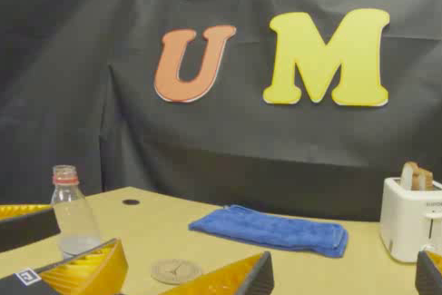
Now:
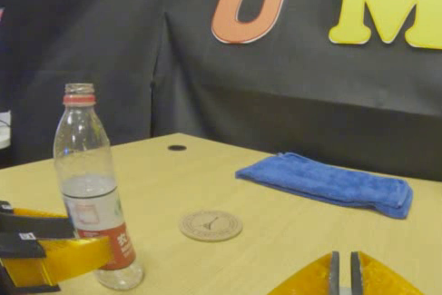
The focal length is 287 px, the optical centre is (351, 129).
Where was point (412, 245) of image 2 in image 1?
[347, 279]
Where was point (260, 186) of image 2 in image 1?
[212, 236]
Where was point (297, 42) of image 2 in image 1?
[234, 101]
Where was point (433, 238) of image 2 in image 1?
[366, 272]
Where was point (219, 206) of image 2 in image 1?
[179, 255]
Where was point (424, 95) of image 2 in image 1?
[350, 147]
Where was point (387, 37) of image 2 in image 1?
[315, 97]
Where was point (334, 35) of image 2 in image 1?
[268, 96]
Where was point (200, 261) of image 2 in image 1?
out of view
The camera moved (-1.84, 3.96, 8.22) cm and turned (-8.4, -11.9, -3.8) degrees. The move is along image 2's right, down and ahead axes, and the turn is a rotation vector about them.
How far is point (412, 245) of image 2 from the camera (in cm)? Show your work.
In image 1: (347, 279)
Lens distortion: too large to triangulate
Estimated depth ≈ 38.7 cm
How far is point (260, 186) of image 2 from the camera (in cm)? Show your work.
In image 1: (212, 236)
Lens distortion: too large to triangulate
Estimated depth ≈ 56.0 cm
